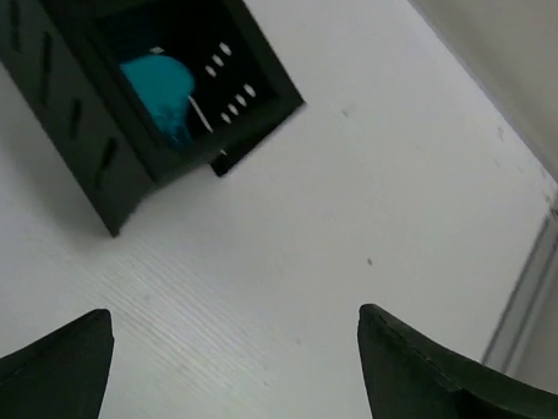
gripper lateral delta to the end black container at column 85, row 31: Left: 3.0 inches
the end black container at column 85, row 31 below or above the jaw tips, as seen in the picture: Above
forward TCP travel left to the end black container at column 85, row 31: 6.0 inches
